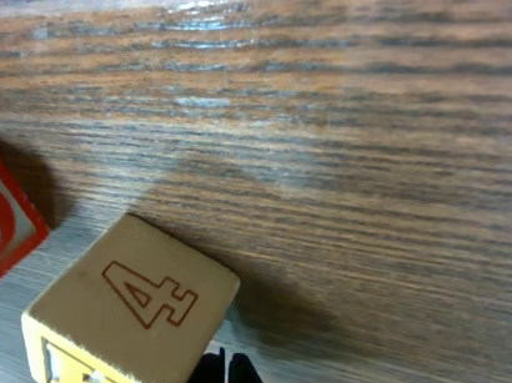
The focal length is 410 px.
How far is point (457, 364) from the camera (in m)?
0.074
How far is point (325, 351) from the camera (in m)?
0.088
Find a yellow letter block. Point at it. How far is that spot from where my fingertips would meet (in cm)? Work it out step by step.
Where the fingertips would meet: pixel (225, 371), depth: about 9.5 cm
Yellow letter block: pixel (120, 324), depth: about 7.2 cm
Forward = object depth - fingertip depth = 7.2 - 9.5 = -2.3 cm
Right of the fingertips: about -1.9 cm
Down from the fingertips: about -1.7 cm
Total distance = sqrt(forward^2 + right^2 + down^2) = sqrt((-2.3)^2 + (-1.9)^2 + (-1.7)^2) = 3.4 cm
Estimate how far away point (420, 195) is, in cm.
5.9
